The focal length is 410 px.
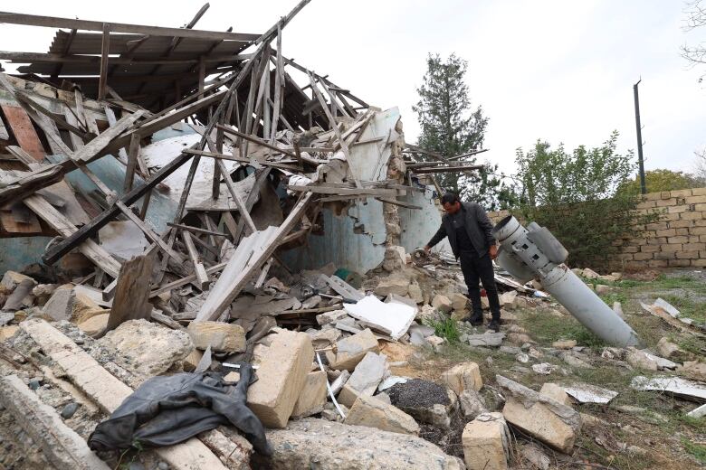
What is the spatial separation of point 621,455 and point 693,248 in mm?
9855

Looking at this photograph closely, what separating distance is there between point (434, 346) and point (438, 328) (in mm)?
511

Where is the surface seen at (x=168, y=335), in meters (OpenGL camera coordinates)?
(-1.28, -0.70, -2.84)

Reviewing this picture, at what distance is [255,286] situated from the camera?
4.95 m

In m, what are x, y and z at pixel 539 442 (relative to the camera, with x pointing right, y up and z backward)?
(1.20, -1.34, -2.64)

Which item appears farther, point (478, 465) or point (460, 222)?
point (460, 222)

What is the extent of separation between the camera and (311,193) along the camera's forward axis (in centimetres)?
520

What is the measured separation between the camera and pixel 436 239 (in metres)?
5.73

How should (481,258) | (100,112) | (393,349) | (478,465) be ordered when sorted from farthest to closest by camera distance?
(100,112), (481,258), (393,349), (478,465)

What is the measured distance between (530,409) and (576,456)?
0.35m

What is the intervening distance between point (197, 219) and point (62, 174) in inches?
70.1

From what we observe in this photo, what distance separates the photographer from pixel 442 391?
2.95 metres

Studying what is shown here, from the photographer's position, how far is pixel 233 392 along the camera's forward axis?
223cm

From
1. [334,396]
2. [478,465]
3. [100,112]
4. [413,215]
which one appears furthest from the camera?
[413,215]

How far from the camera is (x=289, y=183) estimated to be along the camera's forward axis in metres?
5.62

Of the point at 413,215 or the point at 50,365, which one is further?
the point at 413,215

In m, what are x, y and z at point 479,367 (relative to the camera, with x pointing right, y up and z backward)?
(1.15, -1.20, -3.72)

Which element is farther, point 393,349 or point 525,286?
point 525,286

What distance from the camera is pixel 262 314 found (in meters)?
4.67

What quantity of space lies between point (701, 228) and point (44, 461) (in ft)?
41.2

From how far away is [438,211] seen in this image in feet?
30.4

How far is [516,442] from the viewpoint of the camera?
2.64m

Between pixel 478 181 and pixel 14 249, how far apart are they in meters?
15.9
